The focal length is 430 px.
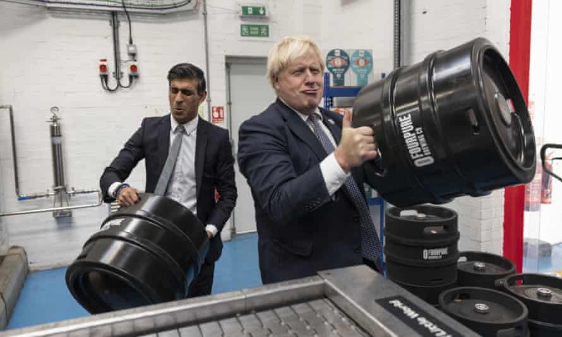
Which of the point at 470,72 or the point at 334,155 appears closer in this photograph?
the point at 470,72

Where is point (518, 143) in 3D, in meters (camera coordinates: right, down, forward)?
(0.58, -0.06, 1.04)

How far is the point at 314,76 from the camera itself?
57.2 inches

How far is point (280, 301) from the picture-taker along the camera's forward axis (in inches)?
39.3

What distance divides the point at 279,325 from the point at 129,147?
1.63 m

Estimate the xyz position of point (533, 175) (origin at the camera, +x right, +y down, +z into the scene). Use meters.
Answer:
(0.57, 0.02, 0.97)

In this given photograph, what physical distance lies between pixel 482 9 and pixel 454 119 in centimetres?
238

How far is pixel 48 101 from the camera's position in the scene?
423 centimetres

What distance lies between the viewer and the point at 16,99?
412cm

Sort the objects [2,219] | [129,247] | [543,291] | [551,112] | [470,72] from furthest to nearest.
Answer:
[2,219], [551,112], [543,291], [129,247], [470,72]

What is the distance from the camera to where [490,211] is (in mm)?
2994

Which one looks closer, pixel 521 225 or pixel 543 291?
pixel 543 291

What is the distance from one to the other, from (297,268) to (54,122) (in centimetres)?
371

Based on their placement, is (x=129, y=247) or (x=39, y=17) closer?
(x=129, y=247)

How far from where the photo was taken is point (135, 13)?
14.5 feet

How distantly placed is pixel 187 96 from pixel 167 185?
48cm

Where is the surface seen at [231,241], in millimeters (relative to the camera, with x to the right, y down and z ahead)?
(-576, 847, 5004)

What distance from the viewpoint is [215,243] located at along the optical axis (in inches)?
87.0

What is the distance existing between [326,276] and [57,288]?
11.7 feet

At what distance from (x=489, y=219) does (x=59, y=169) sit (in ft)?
12.7

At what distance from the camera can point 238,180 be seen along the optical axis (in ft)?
17.1

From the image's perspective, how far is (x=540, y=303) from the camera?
4.10ft

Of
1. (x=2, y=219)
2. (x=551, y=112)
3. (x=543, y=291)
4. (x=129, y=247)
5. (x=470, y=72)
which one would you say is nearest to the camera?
(x=470, y=72)
